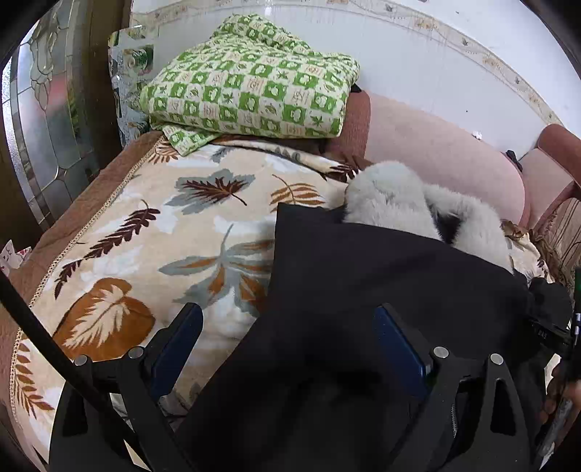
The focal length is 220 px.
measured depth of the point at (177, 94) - 37.9cm
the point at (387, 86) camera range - 56.5cm
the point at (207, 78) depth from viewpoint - 36.5cm
